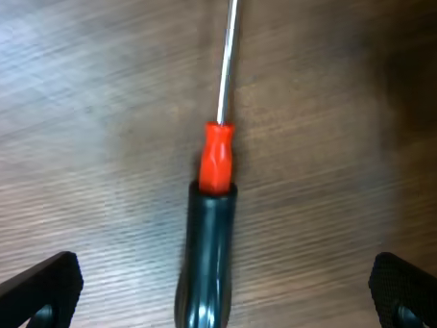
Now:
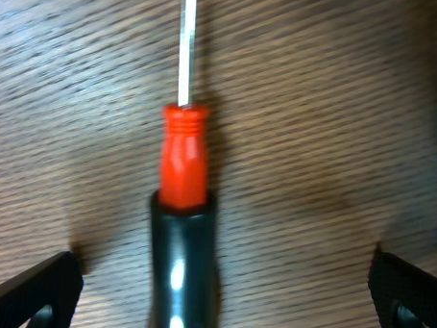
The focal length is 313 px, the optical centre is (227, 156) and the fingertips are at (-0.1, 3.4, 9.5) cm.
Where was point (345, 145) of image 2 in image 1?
[322, 152]
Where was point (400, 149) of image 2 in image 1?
[360, 154]
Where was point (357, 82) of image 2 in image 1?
[331, 110]
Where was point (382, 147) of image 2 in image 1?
[348, 153]
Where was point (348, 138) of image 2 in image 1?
[324, 147]
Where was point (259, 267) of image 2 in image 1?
[261, 241]
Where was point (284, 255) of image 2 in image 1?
[279, 231]
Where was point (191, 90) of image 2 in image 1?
[224, 111]
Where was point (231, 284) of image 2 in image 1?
[240, 255]
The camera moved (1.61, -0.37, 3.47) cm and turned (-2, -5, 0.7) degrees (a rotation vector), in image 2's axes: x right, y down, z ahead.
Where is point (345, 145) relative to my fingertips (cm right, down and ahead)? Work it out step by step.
Same point in image 1: (322, 152)
Lens distortion: small
With the camera's turn undone = (322, 152) rotated by (2, 5, -0.7) degrees = (353, 139)
Shift in x = 353 − 345 = 8 px, too small to triangulate
Estimated depth ≈ 8.4 cm
Right of the camera = (x − centre x) × depth / focal length = (345 − 227) × 8.4 / 313 = 3.2 cm
Down from the camera = (y − centre y) × depth / focal length = (145 − 156) × 8.4 / 313 = -0.3 cm
Offset = (right, down, depth) − fingertips = (3.2, -0.3, 8.4) − (-0.1, 3.4, 9.5) = (3.3, -3.7, -1.1) cm
Would the fingertips close on that exact spot? no
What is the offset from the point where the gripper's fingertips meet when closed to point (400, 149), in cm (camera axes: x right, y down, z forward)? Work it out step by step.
Same point in image 1: (360, 154)
Lens distortion: small
With the camera's turn undone = (360, 154) rotated by (2, 5, -0.7) degrees = (394, 141)
Shift in y = 141 − 149 = -8 px, too small to triangulate
Estimated depth ≈ 8.4 cm
Right of the camera = (x − centre x) × depth / focal length = (400 − 227) × 8.4 / 313 = 4.6 cm
Down from the camera = (y − centre y) × depth / focal length = (149 − 156) × 8.4 / 313 = -0.2 cm
Offset = (right, down, depth) − fingertips = (4.6, -0.2, 8.4) − (-0.1, 3.4, 9.5) = (4.7, -3.6, -1.1) cm
Would the fingertips close on that exact spot? no
